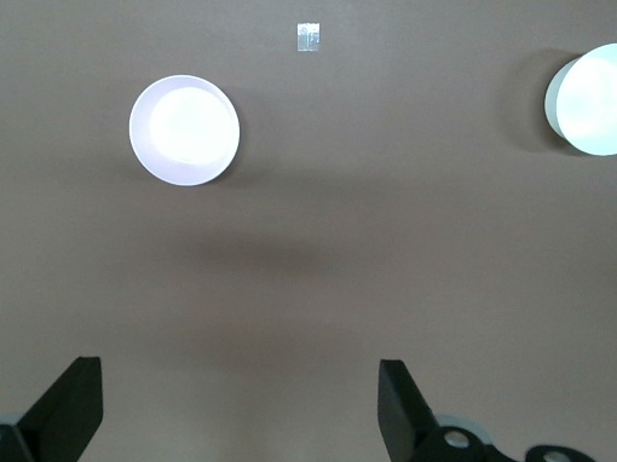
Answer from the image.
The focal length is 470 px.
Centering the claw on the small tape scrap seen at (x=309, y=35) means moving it 5.1 cm right and 20.4 cm up.
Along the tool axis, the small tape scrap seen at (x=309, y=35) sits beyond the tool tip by 38.3 cm.
